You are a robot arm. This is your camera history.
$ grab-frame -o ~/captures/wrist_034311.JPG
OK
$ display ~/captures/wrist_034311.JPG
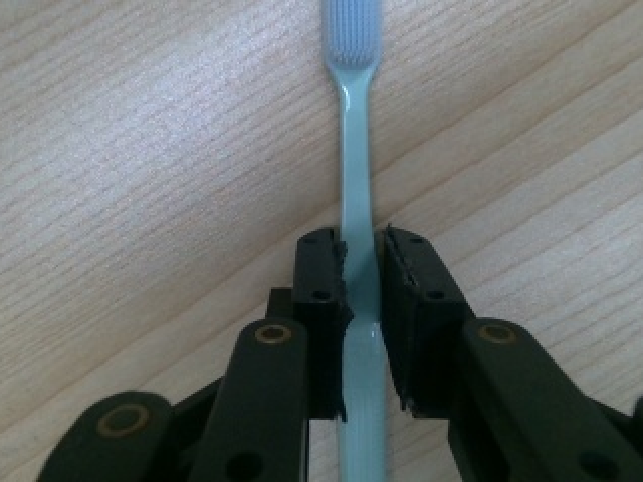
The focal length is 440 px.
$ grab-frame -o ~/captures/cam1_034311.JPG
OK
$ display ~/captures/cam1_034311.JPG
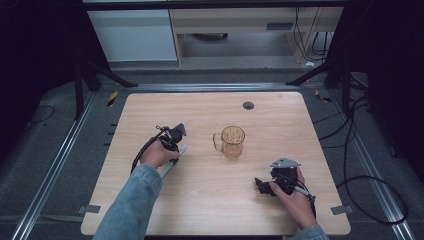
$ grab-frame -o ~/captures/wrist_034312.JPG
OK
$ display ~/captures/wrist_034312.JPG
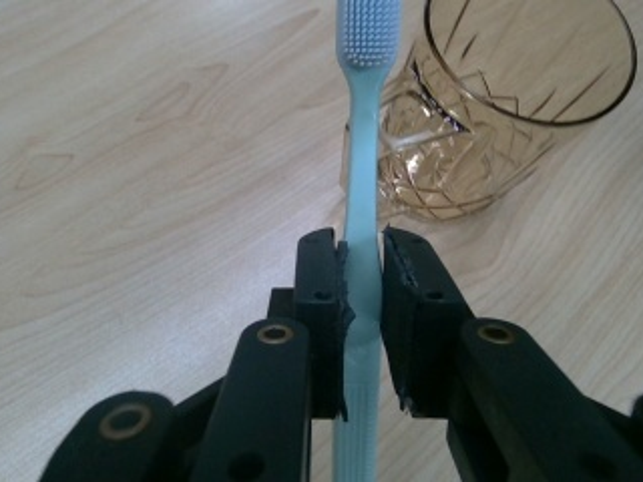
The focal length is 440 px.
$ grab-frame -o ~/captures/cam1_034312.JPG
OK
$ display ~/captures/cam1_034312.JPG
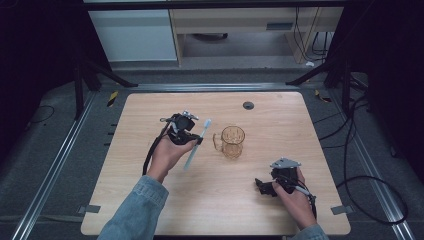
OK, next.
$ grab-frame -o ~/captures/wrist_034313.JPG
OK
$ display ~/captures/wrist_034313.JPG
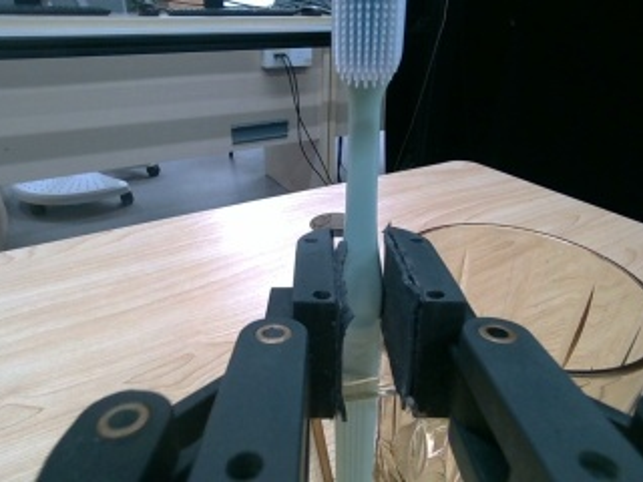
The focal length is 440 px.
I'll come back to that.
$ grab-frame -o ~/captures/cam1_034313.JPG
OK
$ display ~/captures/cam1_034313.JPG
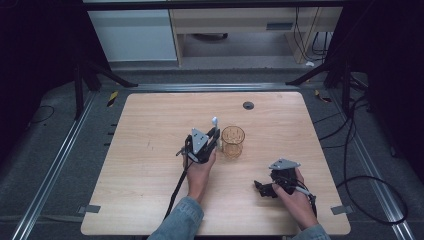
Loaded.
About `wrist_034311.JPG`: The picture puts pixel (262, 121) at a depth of 10 cm.
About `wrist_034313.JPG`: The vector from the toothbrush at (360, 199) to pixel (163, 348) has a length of 19 cm.
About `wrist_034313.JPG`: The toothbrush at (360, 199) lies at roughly 11 cm from the camera.
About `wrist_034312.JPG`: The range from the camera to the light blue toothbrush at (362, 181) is 11 cm.
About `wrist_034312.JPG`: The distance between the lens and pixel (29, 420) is 18 cm.
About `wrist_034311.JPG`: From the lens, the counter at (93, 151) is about 10 cm away.
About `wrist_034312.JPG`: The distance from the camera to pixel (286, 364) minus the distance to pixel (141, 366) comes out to -13 cm.
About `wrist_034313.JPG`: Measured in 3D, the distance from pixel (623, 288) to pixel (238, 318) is 20 cm.
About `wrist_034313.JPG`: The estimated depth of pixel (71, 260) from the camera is 33 cm.
